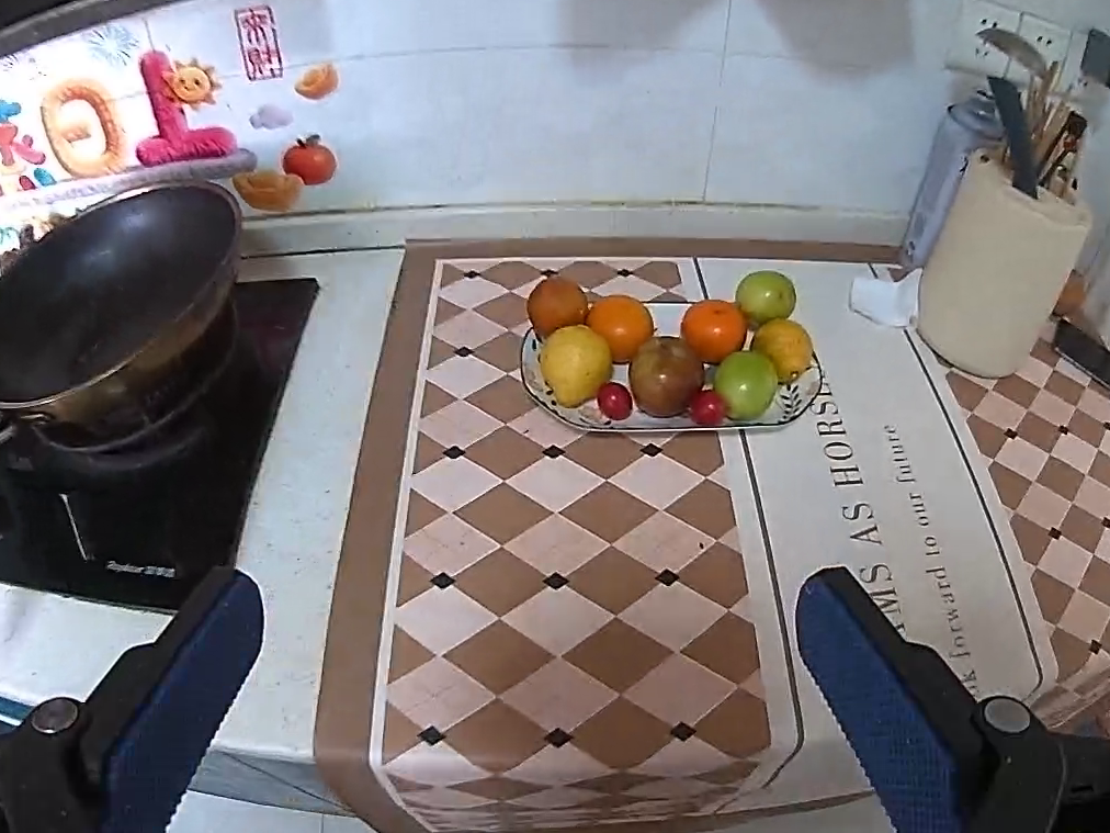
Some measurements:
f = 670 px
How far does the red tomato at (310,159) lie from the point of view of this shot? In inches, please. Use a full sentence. Measured from the camera, the red tomato at (310,159) is 27.3 inches away.
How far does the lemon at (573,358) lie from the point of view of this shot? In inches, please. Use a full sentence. Measured from the camera, the lemon at (573,358) is 21.7 inches away.
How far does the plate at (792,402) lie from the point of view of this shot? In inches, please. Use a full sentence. Measured from the camera, the plate at (792,402) is 22.4 inches away.
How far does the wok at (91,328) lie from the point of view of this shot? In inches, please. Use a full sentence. Measured from the camera, the wok at (91,328) is 23.3 inches away.
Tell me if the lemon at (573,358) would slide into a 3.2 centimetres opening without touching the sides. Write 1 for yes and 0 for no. 0
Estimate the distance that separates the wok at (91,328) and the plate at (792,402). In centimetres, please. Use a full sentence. The distance from the wok at (91,328) to the plate at (792,402) is 69.4 centimetres.
